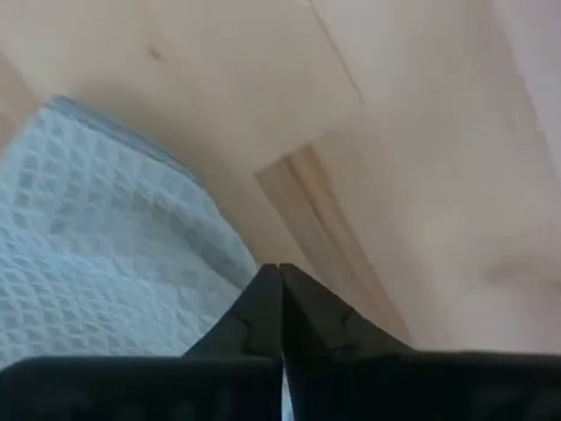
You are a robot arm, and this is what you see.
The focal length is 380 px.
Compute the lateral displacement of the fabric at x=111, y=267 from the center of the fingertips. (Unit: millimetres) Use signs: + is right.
-55

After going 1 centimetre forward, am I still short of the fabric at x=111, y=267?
yes

